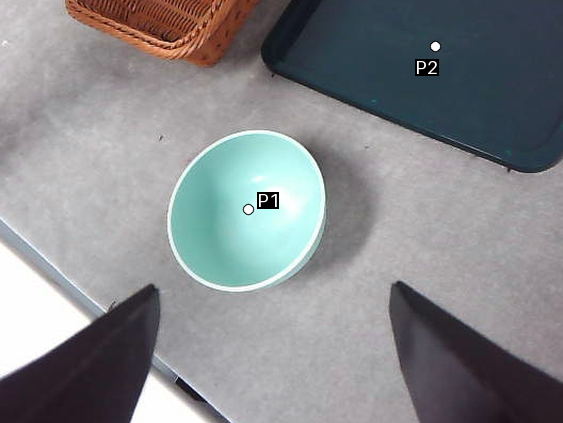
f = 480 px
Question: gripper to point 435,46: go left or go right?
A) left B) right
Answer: B)

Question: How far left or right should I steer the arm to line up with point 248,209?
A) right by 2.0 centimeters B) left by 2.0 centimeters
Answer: B)

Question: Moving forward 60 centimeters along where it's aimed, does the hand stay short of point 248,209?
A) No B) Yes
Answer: A)

